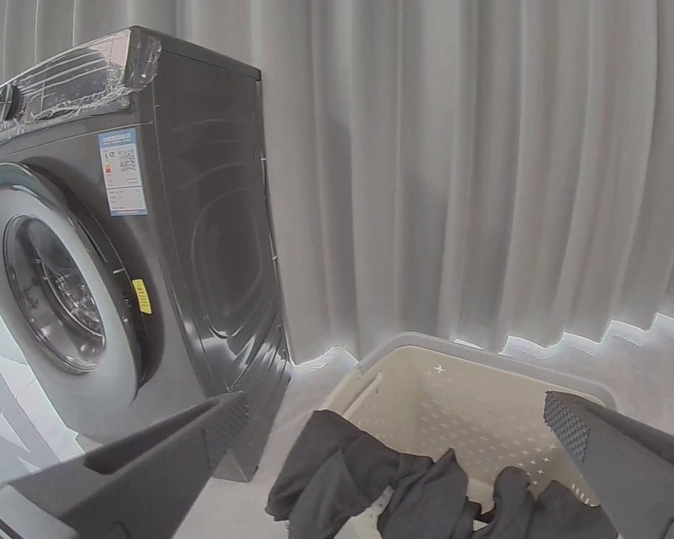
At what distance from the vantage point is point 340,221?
84.8cm

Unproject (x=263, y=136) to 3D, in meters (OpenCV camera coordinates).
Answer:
(-0.180, -0.305, 0.716)

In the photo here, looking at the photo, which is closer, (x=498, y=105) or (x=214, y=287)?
(x=214, y=287)

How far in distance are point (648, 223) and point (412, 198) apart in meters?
0.801

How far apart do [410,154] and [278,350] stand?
24.32 inches

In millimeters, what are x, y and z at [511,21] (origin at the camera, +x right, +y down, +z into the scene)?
(395, -588, 552)

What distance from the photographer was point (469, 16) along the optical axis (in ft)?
1.807

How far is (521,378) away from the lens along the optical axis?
1.439ft

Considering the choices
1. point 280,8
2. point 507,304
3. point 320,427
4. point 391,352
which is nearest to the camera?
point 320,427

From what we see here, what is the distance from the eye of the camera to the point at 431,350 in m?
0.529

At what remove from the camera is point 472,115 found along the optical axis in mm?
673

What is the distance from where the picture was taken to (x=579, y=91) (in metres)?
0.588

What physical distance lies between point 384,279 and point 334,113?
46.7 cm

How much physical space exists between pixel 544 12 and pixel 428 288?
0.804 meters

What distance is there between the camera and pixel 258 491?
2.096 feet

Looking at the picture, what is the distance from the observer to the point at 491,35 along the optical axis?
59.6 centimetres

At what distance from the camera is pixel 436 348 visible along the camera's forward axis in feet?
1.715

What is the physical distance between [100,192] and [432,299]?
31.39 inches

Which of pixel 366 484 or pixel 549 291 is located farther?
pixel 549 291

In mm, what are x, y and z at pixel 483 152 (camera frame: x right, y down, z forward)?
(368, -298, 725)

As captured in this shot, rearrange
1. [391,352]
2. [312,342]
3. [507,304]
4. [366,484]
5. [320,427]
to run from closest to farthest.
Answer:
[366,484] < [320,427] < [391,352] < [507,304] < [312,342]

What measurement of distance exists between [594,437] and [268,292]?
765 mm

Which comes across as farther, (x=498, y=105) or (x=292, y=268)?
(x=292, y=268)
